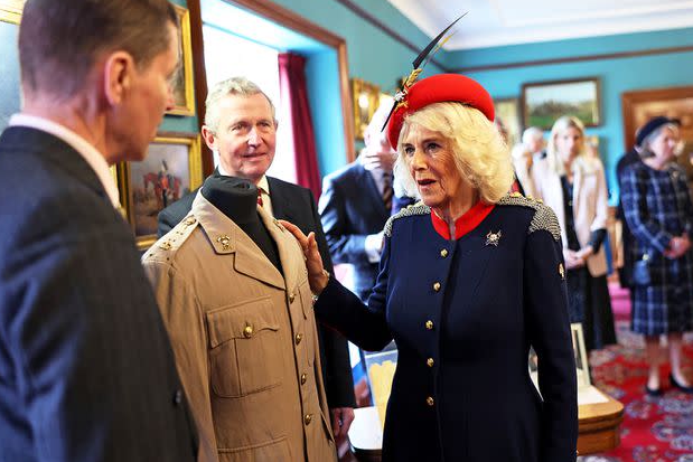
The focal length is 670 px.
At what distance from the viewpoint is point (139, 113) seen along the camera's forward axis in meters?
0.98

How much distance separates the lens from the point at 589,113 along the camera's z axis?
10945 mm

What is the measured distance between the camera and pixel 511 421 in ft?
5.43

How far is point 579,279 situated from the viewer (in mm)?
4678

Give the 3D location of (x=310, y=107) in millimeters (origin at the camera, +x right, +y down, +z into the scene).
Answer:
(-328, -1127, 6115)

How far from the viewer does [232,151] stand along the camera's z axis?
2243mm

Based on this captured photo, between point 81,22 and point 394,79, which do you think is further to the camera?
point 394,79

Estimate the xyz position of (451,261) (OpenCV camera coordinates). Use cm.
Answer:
(28, 8, 175)

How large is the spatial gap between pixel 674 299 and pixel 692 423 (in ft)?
3.00

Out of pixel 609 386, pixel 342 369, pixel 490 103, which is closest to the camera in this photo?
pixel 490 103

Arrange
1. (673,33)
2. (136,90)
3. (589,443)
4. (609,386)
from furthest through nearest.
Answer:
(673,33) → (609,386) → (589,443) → (136,90)

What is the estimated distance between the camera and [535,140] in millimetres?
6149

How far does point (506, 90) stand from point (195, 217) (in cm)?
1062

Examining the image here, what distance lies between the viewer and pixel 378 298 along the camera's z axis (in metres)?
1.99

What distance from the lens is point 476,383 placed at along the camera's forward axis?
66.2 inches

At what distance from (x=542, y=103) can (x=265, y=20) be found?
7.73 meters

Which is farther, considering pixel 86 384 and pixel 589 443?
pixel 589 443

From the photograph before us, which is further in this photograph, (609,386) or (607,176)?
(607,176)

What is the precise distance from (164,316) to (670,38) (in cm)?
1137

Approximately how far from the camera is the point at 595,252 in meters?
4.63

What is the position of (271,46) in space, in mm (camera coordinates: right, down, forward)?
(-619, -1523, 5509)

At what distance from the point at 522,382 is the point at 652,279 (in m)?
3.69

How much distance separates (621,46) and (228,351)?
36.4 ft
